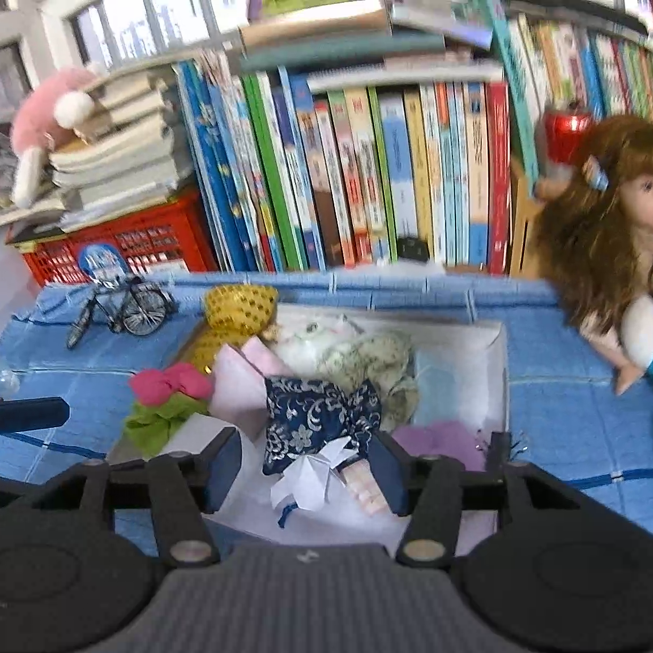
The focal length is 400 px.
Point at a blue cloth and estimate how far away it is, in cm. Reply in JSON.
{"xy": [309, 411], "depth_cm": 29.2}
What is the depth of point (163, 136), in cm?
37.8
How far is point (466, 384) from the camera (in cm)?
31.7
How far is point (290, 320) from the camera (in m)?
0.397
